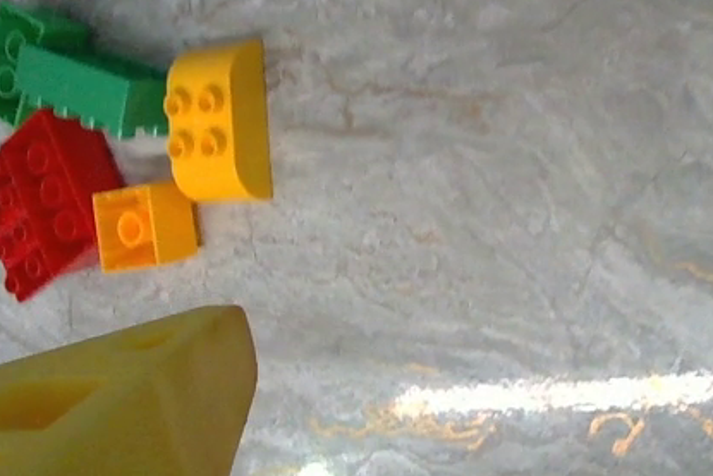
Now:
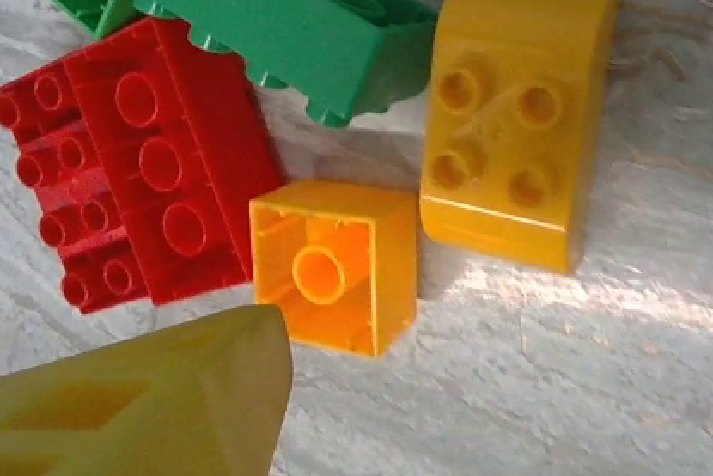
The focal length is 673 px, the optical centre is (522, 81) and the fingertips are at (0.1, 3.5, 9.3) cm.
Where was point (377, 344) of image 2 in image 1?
[159, 256]
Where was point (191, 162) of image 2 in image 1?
[66, 185]
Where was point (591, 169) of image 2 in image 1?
[267, 141]
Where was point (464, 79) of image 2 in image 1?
[175, 100]
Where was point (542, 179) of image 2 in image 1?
[213, 139]
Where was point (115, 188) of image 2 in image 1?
[28, 211]
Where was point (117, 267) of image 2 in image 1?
[32, 260]
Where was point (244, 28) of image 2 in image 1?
[77, 98]
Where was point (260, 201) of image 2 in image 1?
[97, 195]
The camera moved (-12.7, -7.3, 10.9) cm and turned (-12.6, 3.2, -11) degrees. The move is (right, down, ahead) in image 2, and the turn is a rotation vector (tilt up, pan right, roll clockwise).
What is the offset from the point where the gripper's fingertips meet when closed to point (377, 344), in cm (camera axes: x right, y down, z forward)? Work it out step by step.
In image 1: (159, 256)
Lens distortion: small
Corrected for the turn = (159, 256) rotated by (12.6, -3.2, 11) degrees = (104, 32)
Shift in y = 32 − 344 = -312 px
Pixels from centre = 32 − 81 = -49 px
Depth = (focal length × move down − pixels from centre × move ahead) / shift = (673 × (-7.3) − (-49) × 10.9) / (-312) = (-4912.9 − (-534.1)) / (-312) = -4378.8 / (-312) = 14.0 cm
Right of the camera = (x − centre x) × depth / focal length = (377 − 522) × 14.0 / 673 = -3.0 cm
Down from the camera = (y − centre y) × depth / focal length = (344 − 81) × 14.0 / 673 = 5.5 cm
Offset = (right, down, depth) − fingertips = (-3.0, 5.5, 14.0) − (0.1, 3.5, 9.3) = (-3.1, 2.0, 4.7) cm
Is that point where the fingertips would close? no
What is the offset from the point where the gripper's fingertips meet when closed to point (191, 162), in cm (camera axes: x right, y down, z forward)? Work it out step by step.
In image 1: (66, 185)
Lens distortion: small
Corrected for the turn = (66, 185) rotated by (12.6, -3.2, 11) degrees = (9, -58)
Shift in y = -58 − 162 = -220 px
Pixels from centre = -58 − 81 = -139 px
Depth = (focal length × move down − pixels from centre × move ahead) / shift = (673 × (-7.3) − (-139) × 10.9) / (-220) = (-4912.9 − (-1515.1)) / (-220) = -3397.8 / (-220) = 15.4 cm
Right of the camera = (x − centre x) × depth / focal length = (191 − 522) × 15.4 / 673 = -7.6 cm
Down from the camera = (y − centre y) × depth / focal length = (162 − 81) × 15.4 / 673 = 1.9 cm
Offset = (right, down, depth) − fingertips = (-7.6, 1.9, 15.4) − (0.1, 3.5, 9.3) = (-7.7, -1.6, 6.1) cm
Is that point where the fingertips would close? no
